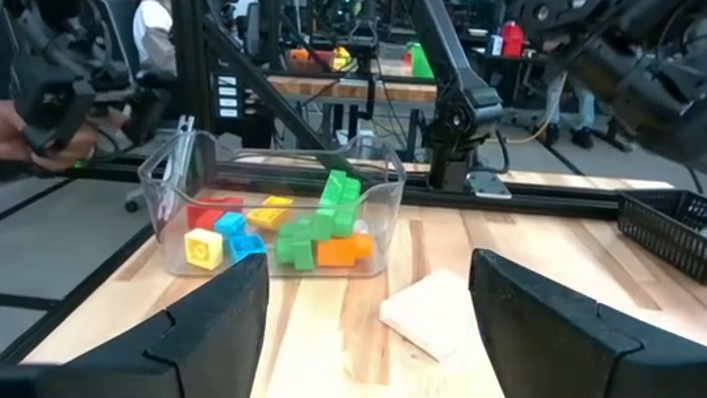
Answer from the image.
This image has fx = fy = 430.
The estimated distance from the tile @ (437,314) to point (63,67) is 14.4 inches.
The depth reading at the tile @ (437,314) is 14.3 inches.
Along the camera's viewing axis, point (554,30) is 17.6 inches out.
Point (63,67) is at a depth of 13.1 inches.
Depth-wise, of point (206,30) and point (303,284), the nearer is point (303,284).
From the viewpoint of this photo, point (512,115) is 171.8 inches away.
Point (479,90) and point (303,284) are 13.0 inches apart.
